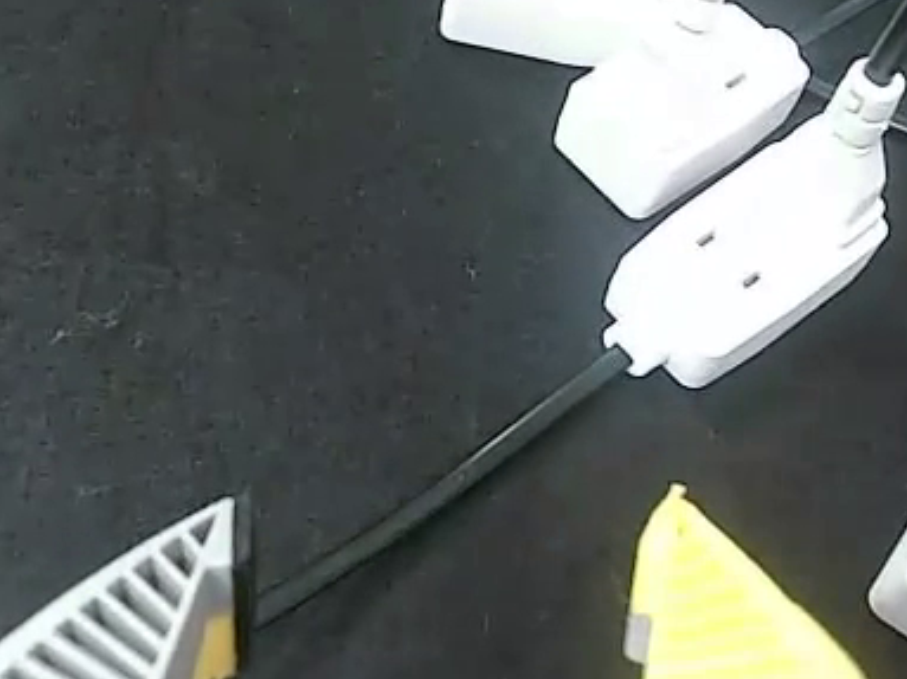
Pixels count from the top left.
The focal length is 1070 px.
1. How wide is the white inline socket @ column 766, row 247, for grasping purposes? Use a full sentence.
The breadth of the white inline socket @ column 766, row 247 is about 0.030 m.
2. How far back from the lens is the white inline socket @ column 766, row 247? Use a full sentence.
Looking through the camera, the white inline socket @ column 766, row 247 is about 0.205 m away.
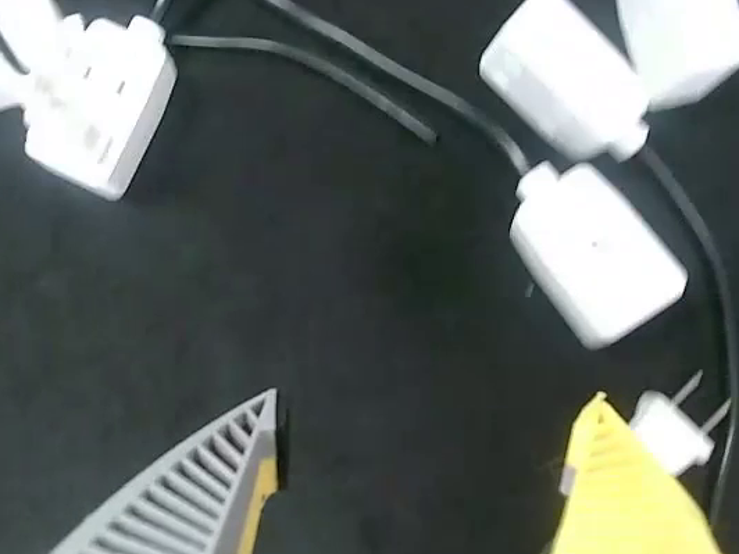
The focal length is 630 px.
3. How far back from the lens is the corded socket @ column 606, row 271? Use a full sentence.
Looking through the camera, the corded socket @ column 606, row 271 is about 0.193 m away.
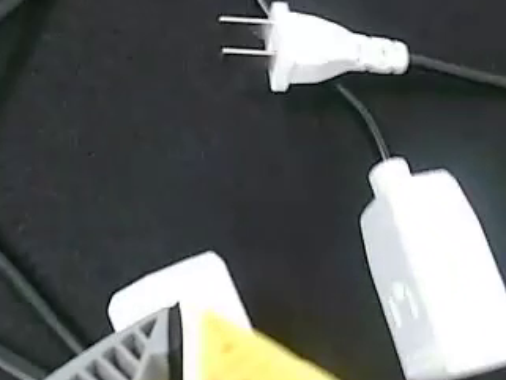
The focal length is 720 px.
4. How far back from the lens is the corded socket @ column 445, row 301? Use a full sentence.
Looking through the camera, the corded socket @ column 445, row 301 is about 0.166 m away.
